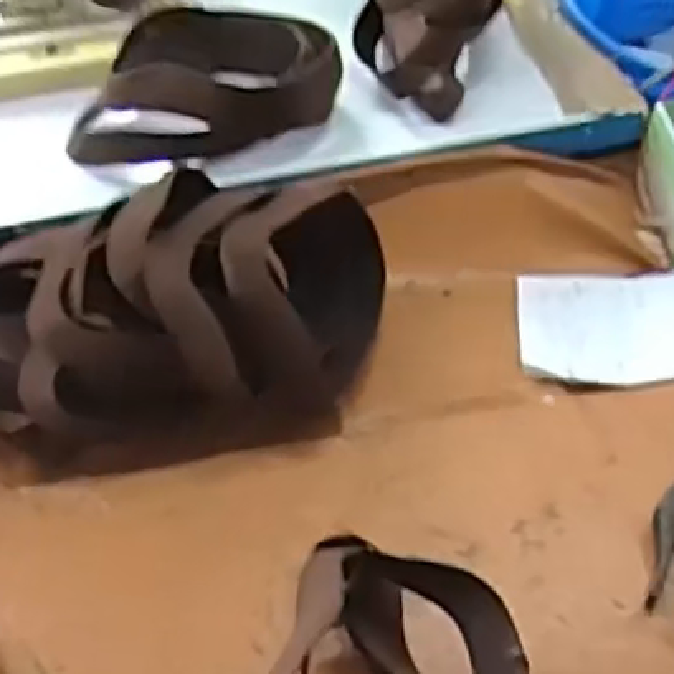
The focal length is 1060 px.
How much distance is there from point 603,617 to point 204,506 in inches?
12.31

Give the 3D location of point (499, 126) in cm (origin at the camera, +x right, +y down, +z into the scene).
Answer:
(15.5, -19.9, 103.5)

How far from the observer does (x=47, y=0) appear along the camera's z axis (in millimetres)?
1096

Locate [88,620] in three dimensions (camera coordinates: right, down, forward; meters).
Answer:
(-0.179, 0.204, 0.750)

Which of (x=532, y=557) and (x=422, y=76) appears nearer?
(x=532, y=557)

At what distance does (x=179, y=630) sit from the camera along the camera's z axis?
0.744 meters

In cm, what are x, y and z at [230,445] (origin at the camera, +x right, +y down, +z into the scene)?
(-8.7, 8.8, 86.3)

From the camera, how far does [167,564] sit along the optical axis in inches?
31.00

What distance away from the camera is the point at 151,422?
82.9 centimetres

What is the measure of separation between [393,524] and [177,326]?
8.72 inches

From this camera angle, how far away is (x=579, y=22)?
1.138m

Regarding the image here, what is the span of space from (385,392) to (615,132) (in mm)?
348

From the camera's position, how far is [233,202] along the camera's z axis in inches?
33.37

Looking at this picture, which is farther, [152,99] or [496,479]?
[152,99]

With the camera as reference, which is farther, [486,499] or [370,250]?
[370,250]

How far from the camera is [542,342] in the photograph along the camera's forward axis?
37.83 inches

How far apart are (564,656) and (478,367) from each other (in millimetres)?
305

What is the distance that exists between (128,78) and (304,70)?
16.3cm

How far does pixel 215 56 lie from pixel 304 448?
0.400m

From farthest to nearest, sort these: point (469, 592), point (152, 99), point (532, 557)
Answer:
point (152, 99), point (532, 557), point (469, 592)

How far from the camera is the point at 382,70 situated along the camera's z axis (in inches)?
41.86

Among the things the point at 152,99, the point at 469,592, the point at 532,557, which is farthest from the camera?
the point at 152,99

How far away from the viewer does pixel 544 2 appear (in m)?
1.159
